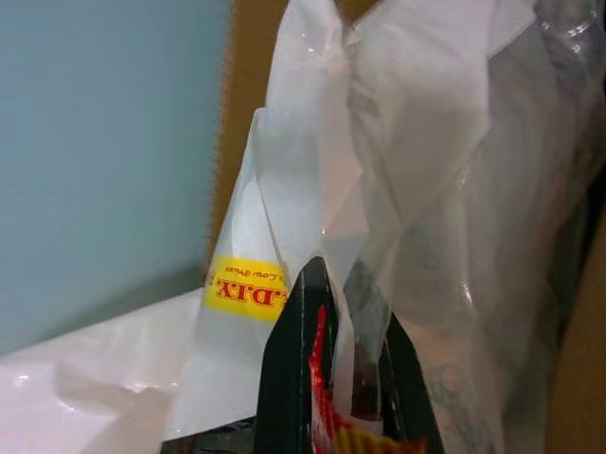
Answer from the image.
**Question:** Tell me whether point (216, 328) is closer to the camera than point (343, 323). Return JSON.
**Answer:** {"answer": false}

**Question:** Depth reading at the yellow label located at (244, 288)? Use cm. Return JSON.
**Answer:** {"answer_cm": 11.8}

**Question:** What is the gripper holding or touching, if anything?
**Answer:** Thin, crinkled, see-through plastic

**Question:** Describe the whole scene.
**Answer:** Dark gripper fingers reach up from the bottom of the view into a pile of crumpled white and clear plastic packaging. A yellow patch with red upside-down letters shows near the middle, and something red and yellow is at the bottom. Brown surfaces that look like cardboard are behind and to the right, with a plain pale blue-grey area at the upper left.

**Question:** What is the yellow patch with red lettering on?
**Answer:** The yellow patch is on white plastic packaging.

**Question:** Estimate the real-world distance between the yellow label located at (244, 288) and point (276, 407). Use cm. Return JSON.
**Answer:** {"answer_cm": 5.6}

